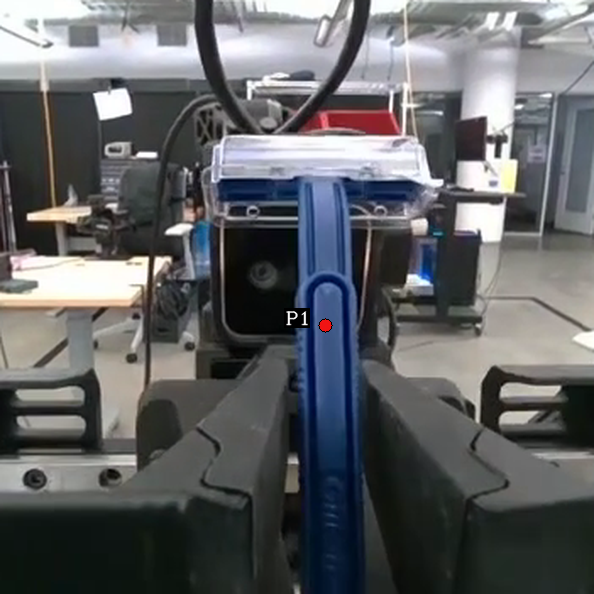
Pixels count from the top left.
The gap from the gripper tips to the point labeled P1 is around 0.02 m.
